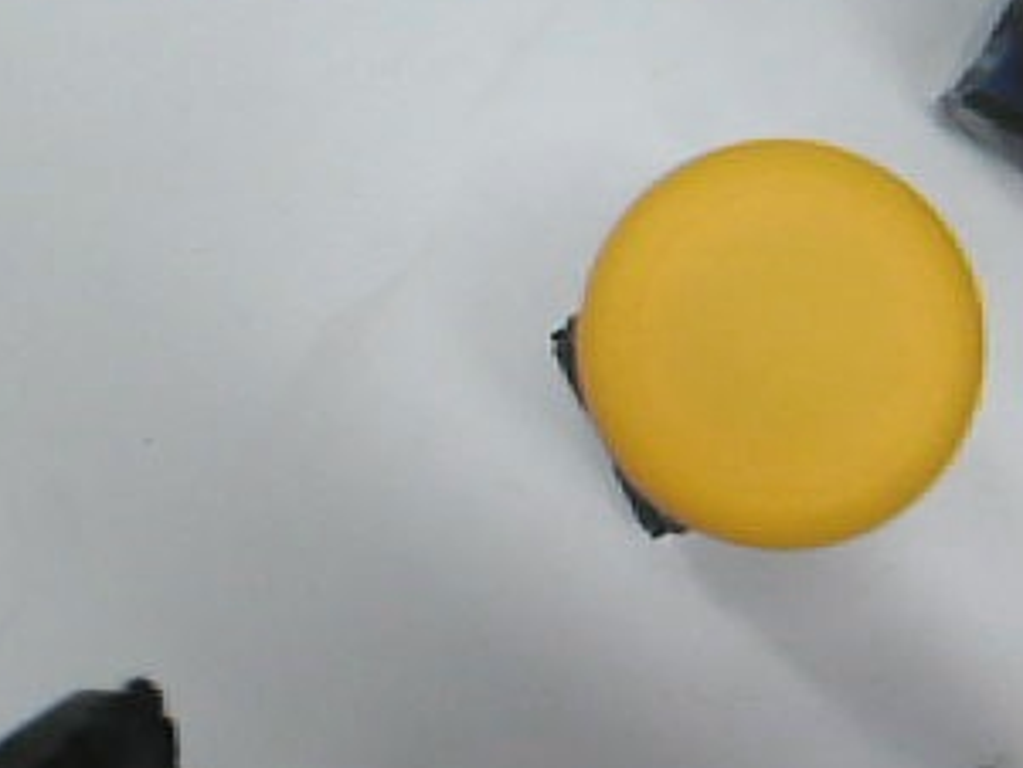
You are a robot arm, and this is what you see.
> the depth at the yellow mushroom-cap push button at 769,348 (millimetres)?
Approx. 152 mm.
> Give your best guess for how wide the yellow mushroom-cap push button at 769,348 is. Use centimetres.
Approx. 3.7 cm.
